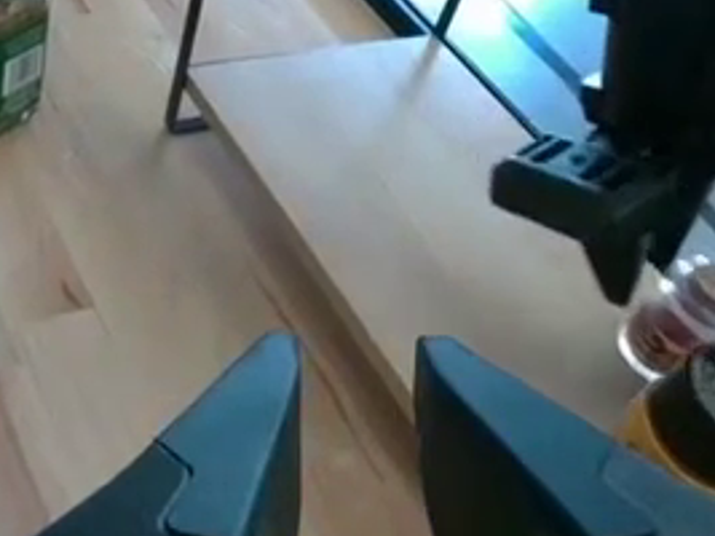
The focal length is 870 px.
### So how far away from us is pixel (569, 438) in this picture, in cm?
7.8 centimeters from the camera.

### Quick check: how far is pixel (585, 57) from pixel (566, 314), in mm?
Straight line: 2154 millimeters.

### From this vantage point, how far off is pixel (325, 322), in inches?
It's roughly 18.2 inches from the lens.

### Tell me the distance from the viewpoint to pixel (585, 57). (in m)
I'd estimate 2.456 meters.

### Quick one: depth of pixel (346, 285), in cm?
Roughly 42.3 centimeters from the viewpoint.

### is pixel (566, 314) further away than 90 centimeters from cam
No.

